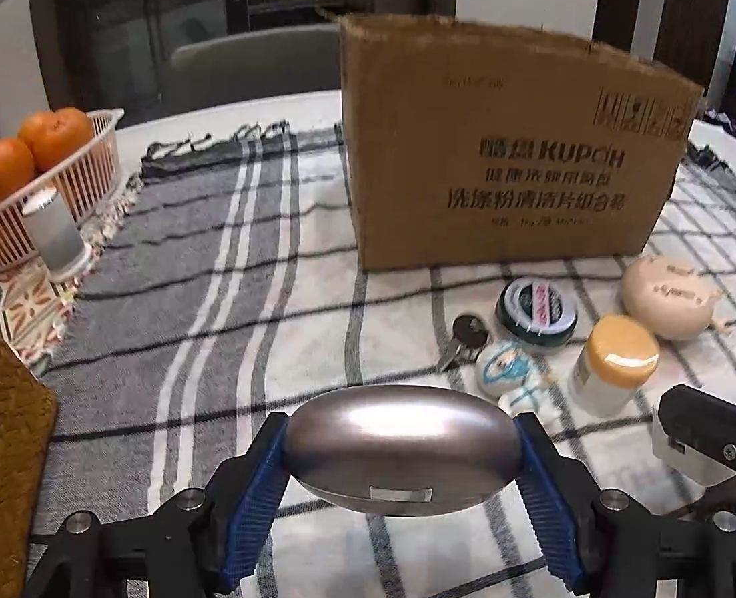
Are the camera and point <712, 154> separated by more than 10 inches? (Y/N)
Y
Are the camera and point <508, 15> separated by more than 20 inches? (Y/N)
Y
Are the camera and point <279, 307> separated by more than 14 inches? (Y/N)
N
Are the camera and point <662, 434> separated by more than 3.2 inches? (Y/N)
Y
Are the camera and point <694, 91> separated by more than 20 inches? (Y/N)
N
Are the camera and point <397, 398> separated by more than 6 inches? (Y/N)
N
